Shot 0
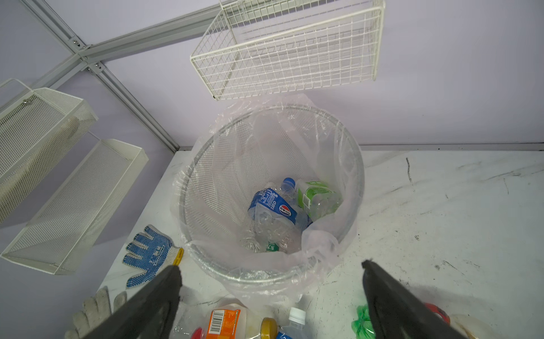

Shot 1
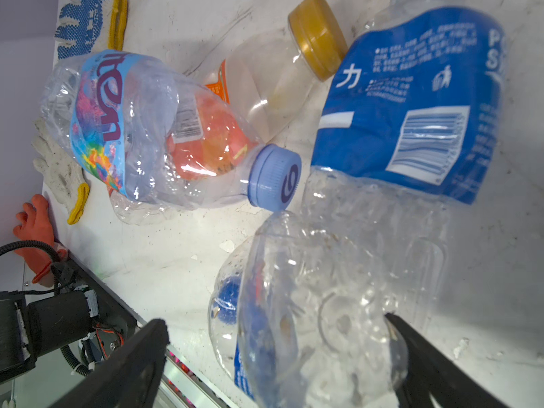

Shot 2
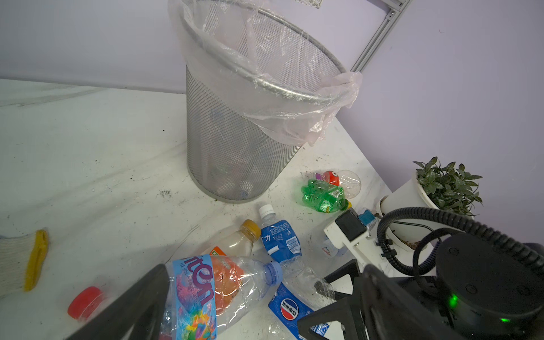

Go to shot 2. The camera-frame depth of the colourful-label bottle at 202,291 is 0.235 m.
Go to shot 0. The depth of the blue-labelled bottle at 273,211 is 0.391 m.
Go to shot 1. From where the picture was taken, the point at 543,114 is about 0.110 m away.
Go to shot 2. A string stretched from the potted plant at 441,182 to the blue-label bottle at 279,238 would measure 0.413 m.
